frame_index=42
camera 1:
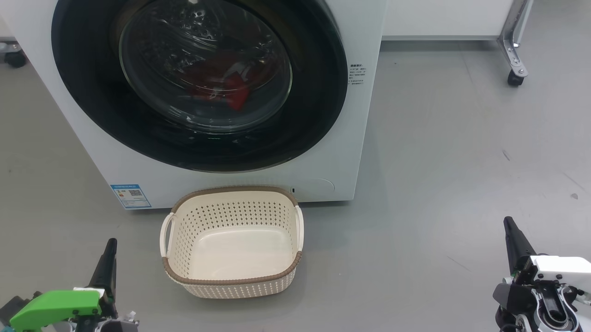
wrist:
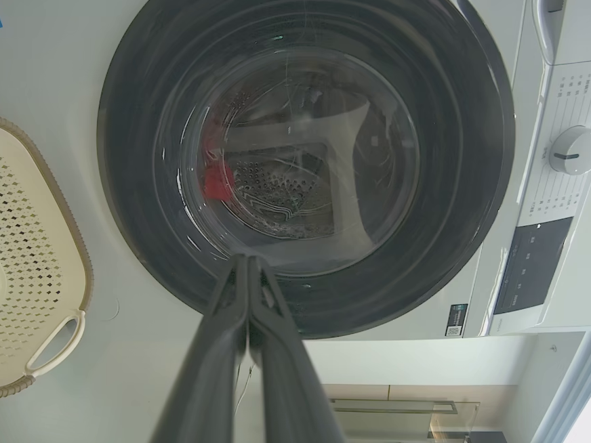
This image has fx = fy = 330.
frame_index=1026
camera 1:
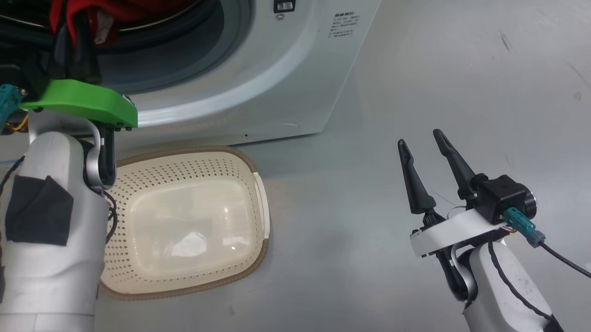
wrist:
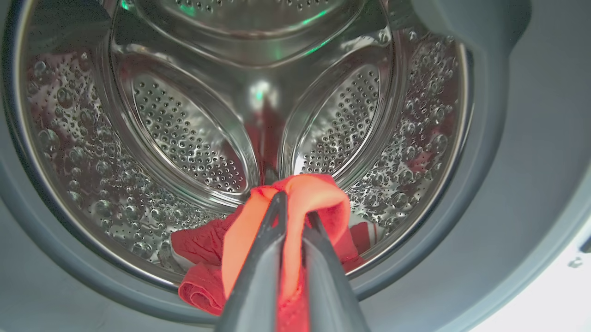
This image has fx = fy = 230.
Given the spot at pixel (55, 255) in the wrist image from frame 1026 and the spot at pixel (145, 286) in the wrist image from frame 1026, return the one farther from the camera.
Probably the spot at pixel (145, 286) in the wrist image from frame 1026.
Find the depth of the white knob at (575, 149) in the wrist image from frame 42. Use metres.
I'd say 0.377 m.
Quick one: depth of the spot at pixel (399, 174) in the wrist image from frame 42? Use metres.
Roughly 0.420 m.
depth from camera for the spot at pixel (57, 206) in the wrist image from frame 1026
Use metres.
0.173 m, roughly.
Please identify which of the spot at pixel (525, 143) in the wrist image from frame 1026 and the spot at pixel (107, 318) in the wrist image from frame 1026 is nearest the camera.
Closer: the spot at pixel (525, 143) in the wrist image from frame 1026
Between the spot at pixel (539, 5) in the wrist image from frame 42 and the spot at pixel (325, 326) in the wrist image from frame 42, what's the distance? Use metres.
Roughly 0.414 m.
